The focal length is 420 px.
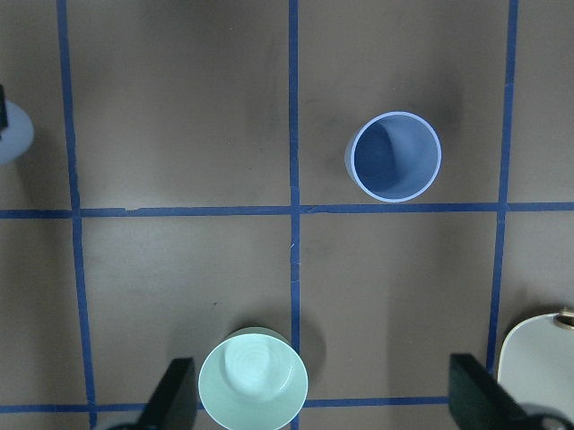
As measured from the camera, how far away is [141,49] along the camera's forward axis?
1.440ft

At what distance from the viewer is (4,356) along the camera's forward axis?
0.487m

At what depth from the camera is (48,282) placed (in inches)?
18.70

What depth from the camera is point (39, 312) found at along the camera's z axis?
48.0 cm

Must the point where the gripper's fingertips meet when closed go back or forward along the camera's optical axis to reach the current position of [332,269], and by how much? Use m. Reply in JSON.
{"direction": "forward", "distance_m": 0.320}

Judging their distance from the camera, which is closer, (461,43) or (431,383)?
(461,43)

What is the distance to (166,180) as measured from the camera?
460 millimetres

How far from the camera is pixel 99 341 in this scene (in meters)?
0.487

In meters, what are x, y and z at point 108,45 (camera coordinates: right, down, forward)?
(-0.190, -0.179, 0.438)

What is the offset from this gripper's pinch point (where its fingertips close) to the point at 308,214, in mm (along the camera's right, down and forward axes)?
(11, -58, 310)

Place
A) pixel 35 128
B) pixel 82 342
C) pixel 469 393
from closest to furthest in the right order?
pixel 469 393
pixel 35 128
pixel 82 342

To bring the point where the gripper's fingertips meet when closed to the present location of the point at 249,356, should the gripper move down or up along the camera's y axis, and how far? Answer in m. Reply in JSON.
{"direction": "down", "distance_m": 0.110}

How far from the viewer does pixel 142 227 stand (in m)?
0.468

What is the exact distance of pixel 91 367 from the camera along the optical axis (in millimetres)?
492

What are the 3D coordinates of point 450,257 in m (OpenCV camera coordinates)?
(0.187, 0.049, 0.482)

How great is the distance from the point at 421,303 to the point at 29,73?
0.502 metres

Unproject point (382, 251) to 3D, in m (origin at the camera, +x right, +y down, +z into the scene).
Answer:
(0.107, 0.042, 0.479)

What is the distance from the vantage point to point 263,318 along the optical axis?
48.8cm

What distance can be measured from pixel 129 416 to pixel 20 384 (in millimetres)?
134

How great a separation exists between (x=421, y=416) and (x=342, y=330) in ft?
0.494

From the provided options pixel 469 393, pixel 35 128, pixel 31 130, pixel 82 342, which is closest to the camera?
pixel 469 393

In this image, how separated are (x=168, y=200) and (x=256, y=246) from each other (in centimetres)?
11.1

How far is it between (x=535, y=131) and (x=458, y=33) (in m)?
0.138

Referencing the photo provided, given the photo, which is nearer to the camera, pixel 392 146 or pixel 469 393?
pixel 469 393

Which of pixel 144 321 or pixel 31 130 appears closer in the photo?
pixel 31 130

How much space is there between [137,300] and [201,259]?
8.9 centimetres

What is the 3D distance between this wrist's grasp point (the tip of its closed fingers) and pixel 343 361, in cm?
36.2
